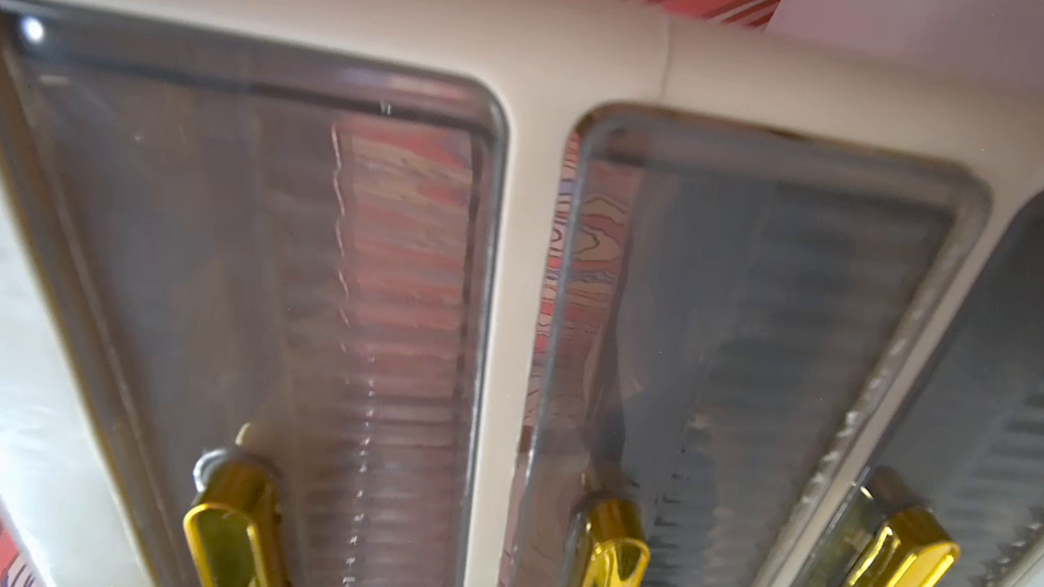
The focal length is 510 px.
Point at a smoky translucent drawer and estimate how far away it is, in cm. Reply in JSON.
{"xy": [256, 192], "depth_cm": 7.5}
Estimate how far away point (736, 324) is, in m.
0.090
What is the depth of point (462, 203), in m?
0.077
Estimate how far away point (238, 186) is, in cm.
7.4
